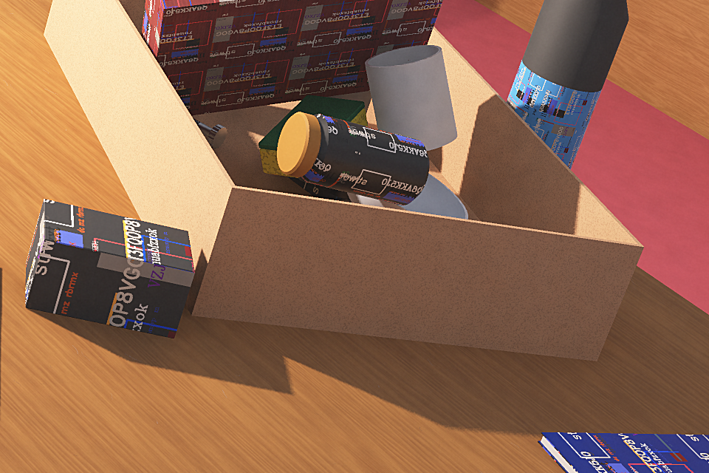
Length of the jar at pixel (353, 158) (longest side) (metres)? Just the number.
0.14
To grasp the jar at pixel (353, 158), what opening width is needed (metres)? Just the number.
0.06
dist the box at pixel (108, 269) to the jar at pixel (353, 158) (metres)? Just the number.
0.27
